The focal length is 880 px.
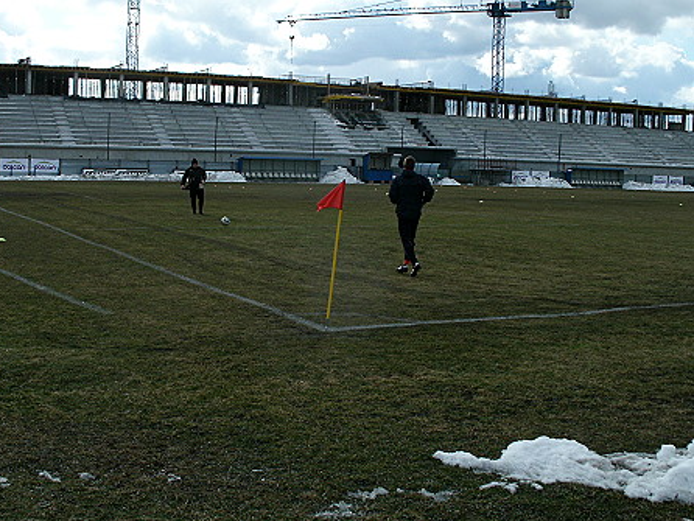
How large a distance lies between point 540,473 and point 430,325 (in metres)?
4.65

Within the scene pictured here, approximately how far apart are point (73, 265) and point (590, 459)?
10953 mm

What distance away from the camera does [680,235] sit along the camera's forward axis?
78.7 feet

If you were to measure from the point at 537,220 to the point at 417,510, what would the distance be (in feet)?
84.3

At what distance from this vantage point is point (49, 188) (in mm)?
45485

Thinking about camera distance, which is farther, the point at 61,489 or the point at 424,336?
the point at 424,336

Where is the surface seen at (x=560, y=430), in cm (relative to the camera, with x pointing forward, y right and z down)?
(601, 145, 115)

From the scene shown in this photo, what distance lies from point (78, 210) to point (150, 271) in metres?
15.7

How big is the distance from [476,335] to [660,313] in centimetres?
298

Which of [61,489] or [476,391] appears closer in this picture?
[61,489]

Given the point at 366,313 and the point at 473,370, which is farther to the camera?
the point at 366,313

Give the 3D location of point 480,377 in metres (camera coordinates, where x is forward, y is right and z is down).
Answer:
(7.46, 1.12, 0.98)

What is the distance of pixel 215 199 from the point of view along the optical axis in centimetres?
3709

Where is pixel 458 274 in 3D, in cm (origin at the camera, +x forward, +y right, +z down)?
(1427, 180, 23)

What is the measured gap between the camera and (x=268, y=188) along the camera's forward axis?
53.7 m

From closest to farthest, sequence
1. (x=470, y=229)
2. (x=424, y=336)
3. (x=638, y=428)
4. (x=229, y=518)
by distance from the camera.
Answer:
(x=229, y=518) → (x=638, y=428) → (x=424, y=336) → (x=470, y=229)

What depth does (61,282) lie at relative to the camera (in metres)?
12.4

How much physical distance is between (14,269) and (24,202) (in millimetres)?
19777

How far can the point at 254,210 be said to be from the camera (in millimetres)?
30032

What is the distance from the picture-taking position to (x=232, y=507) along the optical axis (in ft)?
15.1

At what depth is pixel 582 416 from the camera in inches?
250

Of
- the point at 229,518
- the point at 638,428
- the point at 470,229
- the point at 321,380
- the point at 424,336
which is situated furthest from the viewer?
the point at 470,229

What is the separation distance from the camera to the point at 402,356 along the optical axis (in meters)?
8.18
